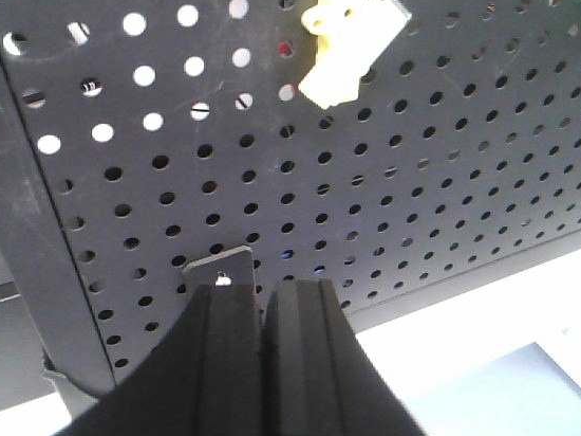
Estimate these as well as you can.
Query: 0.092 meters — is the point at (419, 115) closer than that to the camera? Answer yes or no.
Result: no
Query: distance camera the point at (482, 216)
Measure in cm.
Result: The camera is 28 centimeters from the point at (482, 216).
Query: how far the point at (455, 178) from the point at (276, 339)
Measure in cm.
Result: About 18 centimeters, straight-line.
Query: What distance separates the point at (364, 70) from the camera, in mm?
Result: It's roughly 166 millimeters from the lens.
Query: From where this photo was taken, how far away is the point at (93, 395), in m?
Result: About 0.23 meters.
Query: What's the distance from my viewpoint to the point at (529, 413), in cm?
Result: 119 centimeters from the camera.
